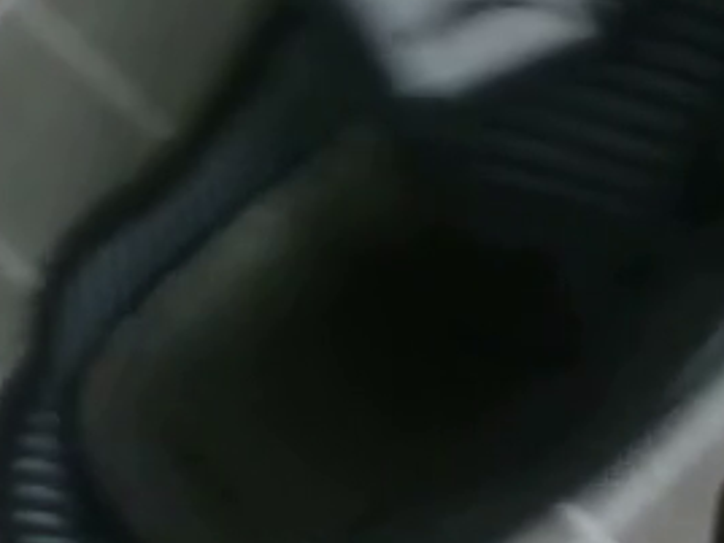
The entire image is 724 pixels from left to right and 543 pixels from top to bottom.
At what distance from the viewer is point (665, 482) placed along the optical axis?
28.6cm

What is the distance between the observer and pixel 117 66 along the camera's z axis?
0.989ft

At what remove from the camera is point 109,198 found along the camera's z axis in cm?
29.9

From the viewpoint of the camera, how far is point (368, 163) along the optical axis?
288 millimetres

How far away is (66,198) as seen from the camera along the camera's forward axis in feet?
0.985

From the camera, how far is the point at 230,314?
0.289m

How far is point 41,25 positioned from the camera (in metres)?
0.304

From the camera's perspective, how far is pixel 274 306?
288 millimetres
